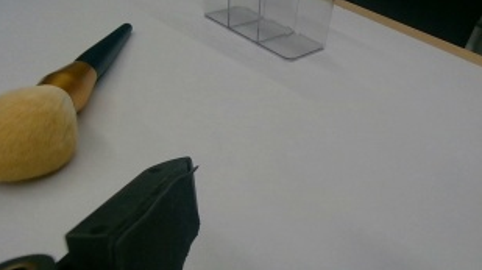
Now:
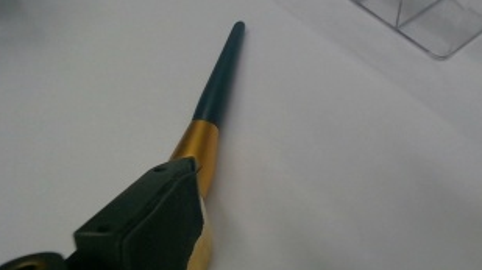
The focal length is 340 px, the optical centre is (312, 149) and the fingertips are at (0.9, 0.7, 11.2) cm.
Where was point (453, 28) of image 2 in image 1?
[297, 46]
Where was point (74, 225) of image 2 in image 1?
out of view
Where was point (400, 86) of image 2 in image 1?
[259, 72]
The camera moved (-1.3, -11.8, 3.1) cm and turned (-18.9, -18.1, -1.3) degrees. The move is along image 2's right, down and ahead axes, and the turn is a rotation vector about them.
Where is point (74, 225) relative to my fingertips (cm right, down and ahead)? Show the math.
Match in image 1: out of view, so can't triangulate
Depth by eye ≈ 18.8 cm
Right of the camera = (x − centre x) × depth ÷ focal length = (74 − 312) × 18.8 ÷ 340 = -13.2 cm
Down from the camera = (y − centre y) × depth ÷ focal length = (225 − 149) × 18.8 ÷ 340 = 4.2 cm
From the fingertips = (right, down, depth) − fingertips = (-13.2, 4.2, 18.8) − (0.9, 0.7, 11.2) = (-14.1, 3.5, 7.6) cm
Is that point where the fingertips would close? no
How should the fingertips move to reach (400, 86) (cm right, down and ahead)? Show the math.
Match in image 1: (259, 72)
Lens distortion: small
Corrected for the turn = (259, 72) rotated by (18.9, 18.1, 1.3) degrees = (372, -62)
Shift in y = -62 − 86 = -148 px
Pixels from centre = -62 − 149 = -211 px
Depth = (focal length × move down − pixels from centre × move ahead) ÷ shift = (340 × (-11.8) − (-211) × 3.1) ÷ (-148) = (-4012 − (-654.1)) ÷ (-148) = -3357.9 ÷ (-148) = 22.7 cm
Right of the camera = (x − centre x) × depth ÷ focal length = (400 − 312) × 22.7 ÷ 340 = 5.9 cm
Down from the camera = (y − centre y) × depth ÷ focal length = (86 − 149) × 22.7 ÷ 340 = -4.2 cm
From the fingertips = (right, down, depth) − fingertips = (5.9, -4.2, 22.7) − (0.9, 0.7, 11.2) = (5.0, -4.9, 11.5) cm
Is that point where the fingertips would close? no
